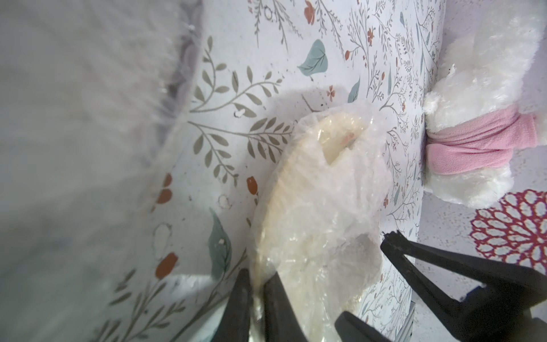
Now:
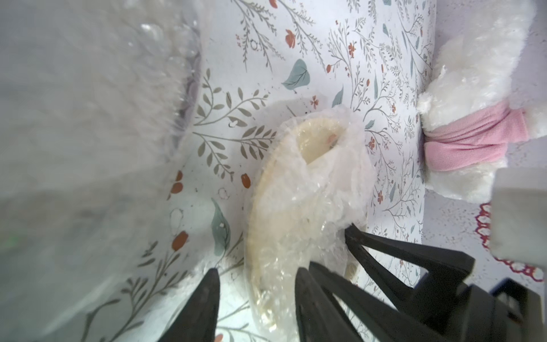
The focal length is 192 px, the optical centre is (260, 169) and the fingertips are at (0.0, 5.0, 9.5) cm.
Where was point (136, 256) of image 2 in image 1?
[106, 292]
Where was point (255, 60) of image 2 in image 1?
[269, 34]
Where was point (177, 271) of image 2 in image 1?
[162, 305]
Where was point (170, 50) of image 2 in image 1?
out of view
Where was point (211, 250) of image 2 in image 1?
[207, 273]
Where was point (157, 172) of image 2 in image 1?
[130, 182]
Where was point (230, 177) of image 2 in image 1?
[233, 181]
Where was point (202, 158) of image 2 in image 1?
[199, 156]
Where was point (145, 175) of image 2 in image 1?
[114, 188]
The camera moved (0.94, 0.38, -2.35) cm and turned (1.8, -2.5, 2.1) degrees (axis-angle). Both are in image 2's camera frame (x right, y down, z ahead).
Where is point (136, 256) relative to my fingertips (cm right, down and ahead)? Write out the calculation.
In image 1: (106, 292)
Lens distortion: small
Corrected for the turn = (106, 292) rotated by (-1.8, 2.5, -2.1) degrees = (121, 302)
Shift in y = 302 − 256 = 46 px
Pixels from centre = 302 − 169 = 133 px
Depth = (focal length × move down − pixels from centre × move ahead) ÷ shift = (192 × 0.38 − 133 × (-2.35)) ÷ 46 = (72.96 − (-312.55)) ÷ 46 = 385.51 ÷ 46 = 8.4 cm
Right of the camera ≈ -5.4 cm
Down from the camera ≈ 3.6 cm
Offset = (right, down, depth) − fingertips = (-5.4, 3.6, 8.4) − (0.0, 5.0, 9.5) = (-5.4, -1.4, -1.1) cm
Would the fingertips close on that exact spot? no
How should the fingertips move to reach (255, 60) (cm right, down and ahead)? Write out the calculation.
In image 1: (269, 34)
Lens distortion: small
Corrected for the turn = (269, 34) rotated by (-1.8, 2.5, -2.1) degrees = (272, 42)
Shift in y = 42 − 60 = -18 px
Pixels from centre = 42 − 169 = -127 px
Depth = (focal length × move down − pixels from centre × move ahead) ÷ shift = (192 × 0.38 − (-127) × (-2.35)) ÷ (-18) = (72.96 − 298.45) ÷ (-18) = -225.49 ÷ (-18) = 12.5 cm
Right of the camera ≈ -0.3 cm
Down from the camera ≈ -6.6 cm
Offset = (right, down, depth) − fingertips = (-0.3, -6.6, 12.5) − (0.0, 5.0, 9.5) = (-0.3, -11.6, 3.0) cm
Would the fingertips close on that exact spot? no
